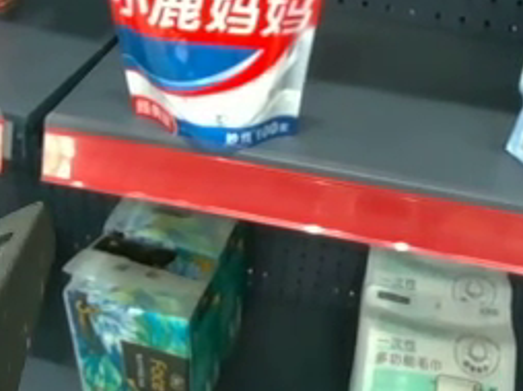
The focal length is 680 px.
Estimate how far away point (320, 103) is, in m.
0.545
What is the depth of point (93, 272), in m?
0.642
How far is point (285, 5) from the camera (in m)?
0.430
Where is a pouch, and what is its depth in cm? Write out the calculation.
Location: (206, 9)
Edge pixels: (112, 16), (318, 16)
Apparent size = 318 - 112 = 206 px
Physical size: about 13.6 cm
Depth = focal length * physical size / apparent size = 680 * 13.6 / 206 = 44.9 cm
